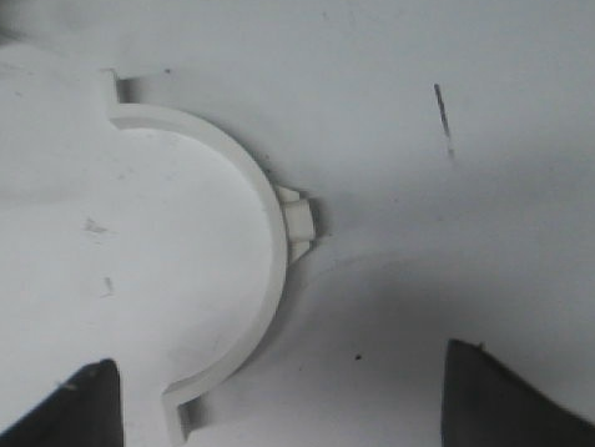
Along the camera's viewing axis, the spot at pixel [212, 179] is 10.4 in out.
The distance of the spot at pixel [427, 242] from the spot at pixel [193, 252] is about 4.0 in.
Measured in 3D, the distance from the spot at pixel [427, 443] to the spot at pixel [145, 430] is 4.7 in.
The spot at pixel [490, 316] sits 10.6 in from the camera.
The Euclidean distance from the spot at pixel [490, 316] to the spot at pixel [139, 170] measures 6.5 in.
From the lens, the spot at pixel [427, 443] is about 10.4 in away.
